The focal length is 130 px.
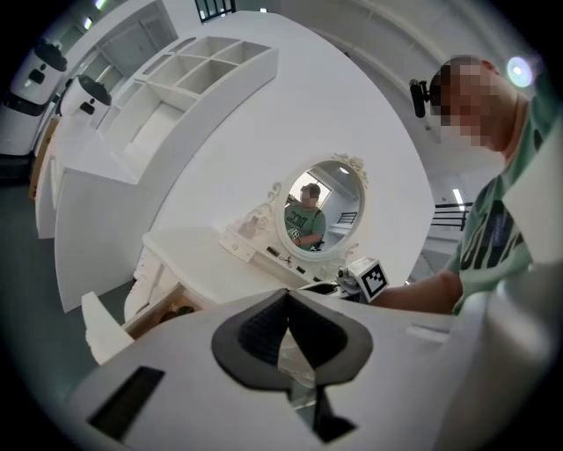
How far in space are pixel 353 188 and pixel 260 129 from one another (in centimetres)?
69.0

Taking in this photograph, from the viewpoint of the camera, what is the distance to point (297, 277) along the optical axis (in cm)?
66.4

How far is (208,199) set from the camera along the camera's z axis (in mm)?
697

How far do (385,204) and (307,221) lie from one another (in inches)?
23.14

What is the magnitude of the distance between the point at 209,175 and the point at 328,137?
77.0 centimetres

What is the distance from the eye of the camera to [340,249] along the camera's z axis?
0.742m

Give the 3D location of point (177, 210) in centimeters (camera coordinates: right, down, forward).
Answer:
(-65.2, -9.3, 68.0)

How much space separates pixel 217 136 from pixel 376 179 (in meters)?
1.081

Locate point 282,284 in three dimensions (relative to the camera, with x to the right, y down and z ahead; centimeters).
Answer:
(-0.7, 30.6, 64.6)

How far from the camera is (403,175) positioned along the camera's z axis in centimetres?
80.6

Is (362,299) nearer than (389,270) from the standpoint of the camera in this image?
Yes

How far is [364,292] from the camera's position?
0.716 ft

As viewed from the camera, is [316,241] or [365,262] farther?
[316,241]

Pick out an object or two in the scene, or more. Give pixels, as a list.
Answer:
- oval mirror (318, 218)
- drawer (162, 308)

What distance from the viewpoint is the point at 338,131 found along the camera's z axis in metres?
0.742

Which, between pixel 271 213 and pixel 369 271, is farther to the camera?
pixel 271 213

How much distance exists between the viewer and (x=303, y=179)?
0.747 metres

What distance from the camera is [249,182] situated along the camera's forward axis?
71.3 cm
